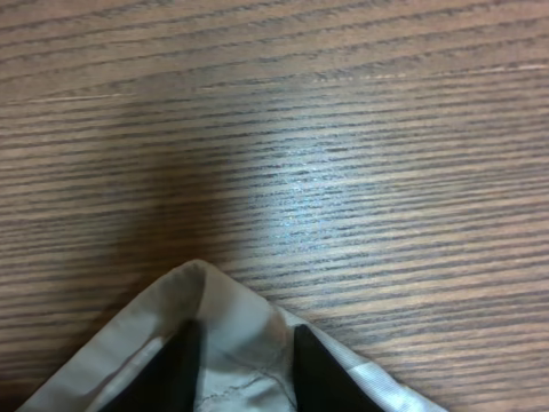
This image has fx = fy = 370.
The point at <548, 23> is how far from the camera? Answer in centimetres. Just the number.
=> 13.7
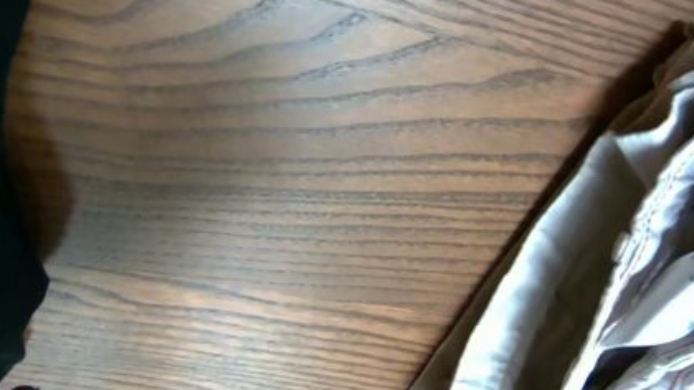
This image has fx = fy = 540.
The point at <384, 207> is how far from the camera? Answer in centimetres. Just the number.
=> 23.4
